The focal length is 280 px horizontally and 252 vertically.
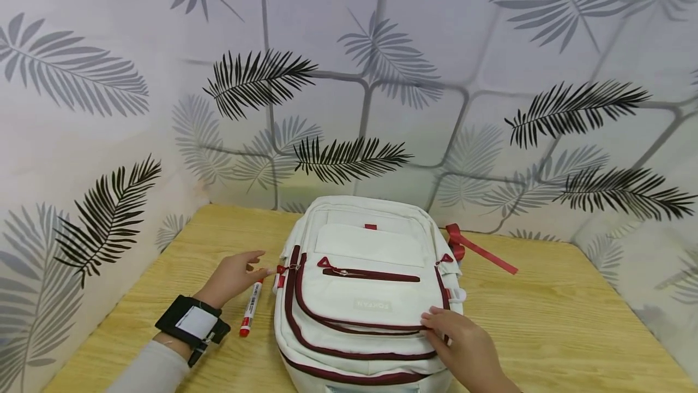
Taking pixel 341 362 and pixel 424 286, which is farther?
pixel 424 286

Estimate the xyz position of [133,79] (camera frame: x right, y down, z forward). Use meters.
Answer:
(-0.329, -0.199, 0.431)

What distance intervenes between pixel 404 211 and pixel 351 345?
0.368m

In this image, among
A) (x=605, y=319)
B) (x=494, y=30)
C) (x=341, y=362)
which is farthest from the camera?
(x=605, y=319)

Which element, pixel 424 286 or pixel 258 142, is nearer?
pixel 424 286

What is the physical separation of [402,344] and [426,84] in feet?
1.588

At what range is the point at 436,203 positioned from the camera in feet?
2.336

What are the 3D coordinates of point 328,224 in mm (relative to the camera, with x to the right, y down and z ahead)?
(-40, 63, 592)

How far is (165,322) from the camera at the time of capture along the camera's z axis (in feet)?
1.218

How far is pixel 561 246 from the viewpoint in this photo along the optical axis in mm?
746

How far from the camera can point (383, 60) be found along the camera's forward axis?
507 millimetres

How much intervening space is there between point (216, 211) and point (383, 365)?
57.7 cm

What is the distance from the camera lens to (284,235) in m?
0.680

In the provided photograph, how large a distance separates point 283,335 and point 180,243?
14.93 inches

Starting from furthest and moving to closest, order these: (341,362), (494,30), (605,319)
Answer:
(605,319) → (494,30) → (341,362)

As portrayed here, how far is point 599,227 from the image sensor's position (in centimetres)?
69.0

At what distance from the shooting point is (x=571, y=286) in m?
0.626

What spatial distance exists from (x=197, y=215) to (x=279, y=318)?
42.8 centimetres

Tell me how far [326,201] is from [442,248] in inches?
11.27

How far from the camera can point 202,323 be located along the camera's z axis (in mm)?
373

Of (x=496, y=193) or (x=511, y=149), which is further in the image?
(x=496, y=193)

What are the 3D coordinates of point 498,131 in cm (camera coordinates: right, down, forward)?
(30.1, -14.6, 56.4)

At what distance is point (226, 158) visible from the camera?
662 mm
